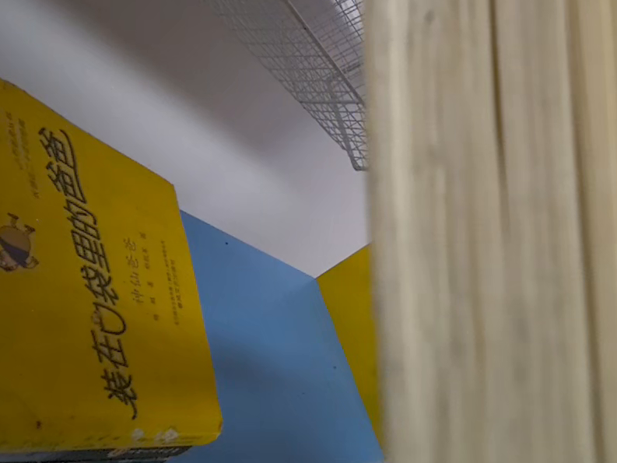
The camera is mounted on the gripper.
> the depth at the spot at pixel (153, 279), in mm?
301mm
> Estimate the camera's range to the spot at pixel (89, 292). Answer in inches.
10.4in
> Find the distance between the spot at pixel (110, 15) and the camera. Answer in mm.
529mm
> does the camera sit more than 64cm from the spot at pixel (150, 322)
Nope
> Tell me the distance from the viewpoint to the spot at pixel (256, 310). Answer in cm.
47.2cm
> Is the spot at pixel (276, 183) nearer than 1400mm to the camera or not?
Yep
